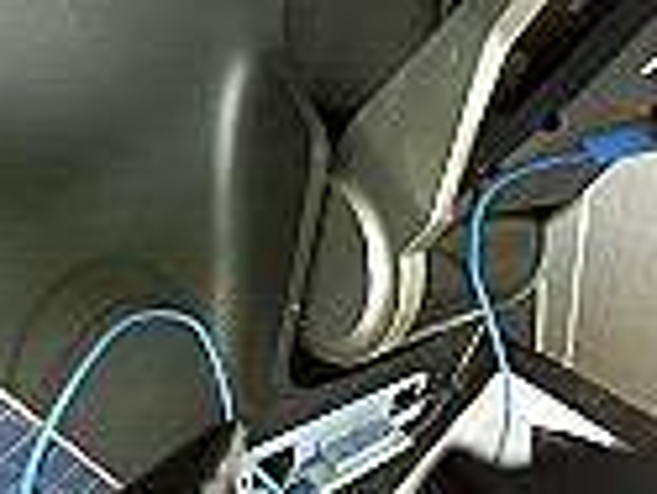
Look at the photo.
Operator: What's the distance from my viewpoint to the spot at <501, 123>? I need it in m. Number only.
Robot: 0.215
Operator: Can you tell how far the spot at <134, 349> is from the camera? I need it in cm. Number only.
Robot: 24.7
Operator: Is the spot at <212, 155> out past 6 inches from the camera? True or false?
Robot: True.
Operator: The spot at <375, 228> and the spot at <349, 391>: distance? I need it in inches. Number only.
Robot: 8.1
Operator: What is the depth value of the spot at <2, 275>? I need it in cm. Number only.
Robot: 19.8
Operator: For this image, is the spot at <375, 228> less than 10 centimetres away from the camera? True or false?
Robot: False.
